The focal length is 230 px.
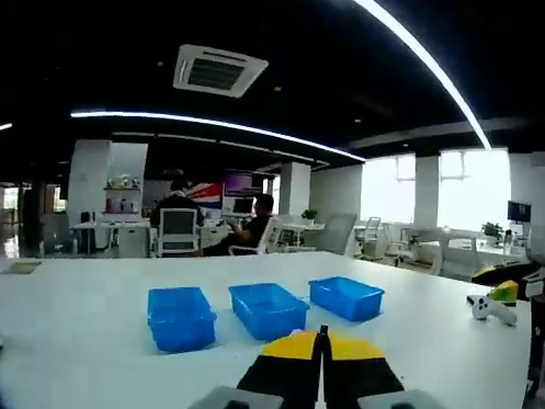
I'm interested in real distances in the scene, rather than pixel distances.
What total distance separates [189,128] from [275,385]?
4960 mm

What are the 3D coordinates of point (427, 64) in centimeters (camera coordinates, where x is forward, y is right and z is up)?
(158.4, 139.2, 144.1)

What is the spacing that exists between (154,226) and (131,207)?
4.137 ft

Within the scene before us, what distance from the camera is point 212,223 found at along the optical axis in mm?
3431

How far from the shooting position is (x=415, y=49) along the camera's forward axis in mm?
1461

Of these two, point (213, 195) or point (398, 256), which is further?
point (213, 195)

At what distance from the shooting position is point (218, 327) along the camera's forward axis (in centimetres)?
41.0

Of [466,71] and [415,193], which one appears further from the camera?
[415,193]

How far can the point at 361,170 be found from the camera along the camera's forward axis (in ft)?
16.38

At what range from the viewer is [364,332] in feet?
1.25

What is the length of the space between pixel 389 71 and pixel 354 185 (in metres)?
3.14

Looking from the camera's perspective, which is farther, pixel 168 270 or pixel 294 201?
pixel 294 201

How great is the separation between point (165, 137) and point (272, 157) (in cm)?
254.5

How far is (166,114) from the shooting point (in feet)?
10.99

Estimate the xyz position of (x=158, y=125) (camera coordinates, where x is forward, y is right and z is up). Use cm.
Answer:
(411.0, -235.5, 160.8)

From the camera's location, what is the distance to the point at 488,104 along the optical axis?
2.00 m

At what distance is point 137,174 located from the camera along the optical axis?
11.402 feet
